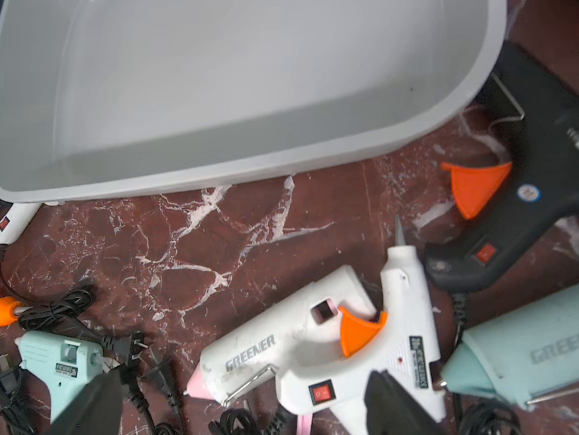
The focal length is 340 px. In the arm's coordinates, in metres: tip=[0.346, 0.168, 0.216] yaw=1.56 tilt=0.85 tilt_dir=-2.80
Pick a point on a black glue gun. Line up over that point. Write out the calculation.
Black glue gun: pixel (571, 176)
Going straight down, the gripper lands at: (330, 346)
Error right in the image: about 0.155 m
Error up in the image: about 0.096 m
Image right, in the arm's axes = (cos(yaw), sin(yaw)) = (cos(1.56), sin(1.56)) = (0.011, 1.000)
Image up, in the arm's axes = (-sin(yaw), cos(yaw)) = (-1.000, 0.011)
Move = error right * image right + error up * image up = 0.155 * (0.011, 1.000) + 0.096 * (-1.000, 0.011) = (-0.094, 0.156) m
Goal = tip + move = (0.346, 0.168) + (-0.094, 0.156) = (0.252, 0.324) m
Distance to move = sqrt((-0.094)^2 + 0.156^2) = 0.182 m
Lined up already (within 0.02 m)? 0.182 >= 0.02, so no
